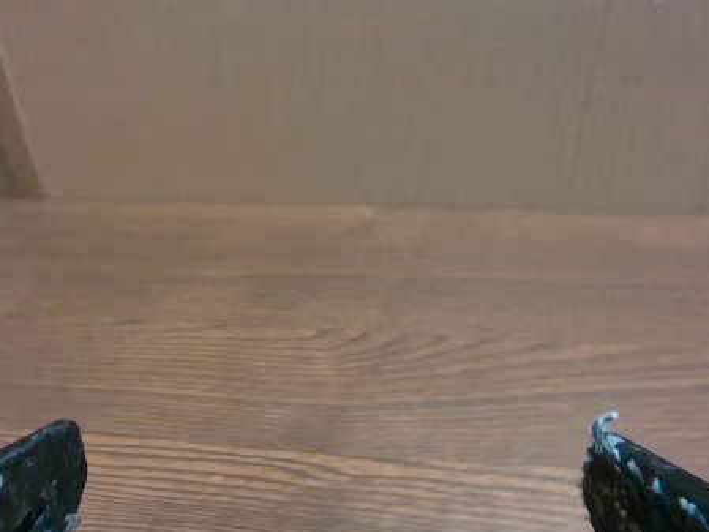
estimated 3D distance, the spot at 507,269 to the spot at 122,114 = 48.2 cm
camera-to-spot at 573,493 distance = 27.7 cm
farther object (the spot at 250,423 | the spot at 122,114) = the spot at 122,114
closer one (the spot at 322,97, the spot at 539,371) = the spot at 539,371
